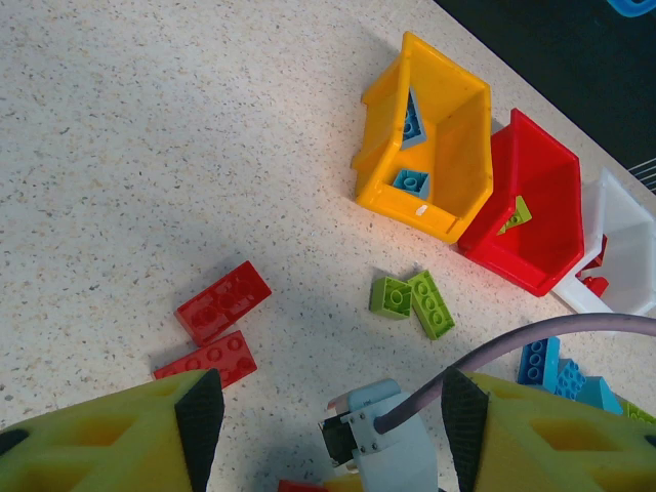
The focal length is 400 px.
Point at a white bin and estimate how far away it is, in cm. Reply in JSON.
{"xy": [613, 214], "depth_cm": 55.3}
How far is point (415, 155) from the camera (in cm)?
45.9
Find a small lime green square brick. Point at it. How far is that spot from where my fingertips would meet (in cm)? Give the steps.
Where the fingertips would meet: pixel (333, 392), depth ≈ 9.3 cm
Small lime green square brick: pixel (391, 294), depth ≈ 36.1 cm
Forward = object depth - fingertip depth = 36.1 - 9.3 = 26.8 cm
Right of the fingertips ≈ 5.6 cm
Down from the fingertips ≈ 1.0 cm
Distance = √(forward² + right² + down²) = √(26.8² + 5.6² + 1.0²) = 27.4 cm
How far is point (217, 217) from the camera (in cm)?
32.7
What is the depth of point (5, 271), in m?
0.249
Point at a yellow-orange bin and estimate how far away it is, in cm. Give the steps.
Position in the image: (454, 154)
Edge pixels: (367, 106), (492, 190)
Size in the image = √((492 - 367)² + (190 - 106)²) = 151 px
Actual size ≈ 16.1 cm
Distance = focal length · actual size / size in the image = 400 · 16.1 / 151 = 42.6 cm
